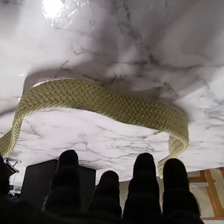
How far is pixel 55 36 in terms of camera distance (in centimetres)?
11.4

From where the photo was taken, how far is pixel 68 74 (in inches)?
5.40

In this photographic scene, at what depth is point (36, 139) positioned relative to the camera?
277mm

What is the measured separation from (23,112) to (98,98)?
2.53 inches

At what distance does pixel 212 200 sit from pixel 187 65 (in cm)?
58.8

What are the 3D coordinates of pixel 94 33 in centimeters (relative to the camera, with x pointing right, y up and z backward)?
(-1.1, 5.1, -11.3)

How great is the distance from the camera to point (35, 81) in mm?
143

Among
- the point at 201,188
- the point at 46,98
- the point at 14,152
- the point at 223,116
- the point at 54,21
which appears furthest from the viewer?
the point at 201,188

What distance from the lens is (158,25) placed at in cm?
10.9

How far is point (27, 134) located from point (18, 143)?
0.056m

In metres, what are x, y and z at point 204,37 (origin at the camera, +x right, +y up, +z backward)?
(0.060, 0.048, -0.116)

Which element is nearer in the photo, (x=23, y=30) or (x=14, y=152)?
(x=23, y=30)

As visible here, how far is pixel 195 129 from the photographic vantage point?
0.237 metres

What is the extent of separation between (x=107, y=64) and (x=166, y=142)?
0.196m

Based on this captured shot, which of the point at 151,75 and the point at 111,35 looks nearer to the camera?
the point at 111,35

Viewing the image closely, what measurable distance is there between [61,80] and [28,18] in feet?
0.158

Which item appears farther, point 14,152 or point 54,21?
point 14,152

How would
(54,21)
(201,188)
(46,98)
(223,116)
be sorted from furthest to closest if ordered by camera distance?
(201,188)
(223,116)
(46,98)
(54,21)

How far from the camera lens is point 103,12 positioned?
10.1cm

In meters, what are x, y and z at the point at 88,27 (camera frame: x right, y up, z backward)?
(-0.015, 0.053, -0.109)

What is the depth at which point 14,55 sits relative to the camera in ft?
0.413

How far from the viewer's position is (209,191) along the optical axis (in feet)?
1.874

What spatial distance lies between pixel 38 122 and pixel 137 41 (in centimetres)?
17.0
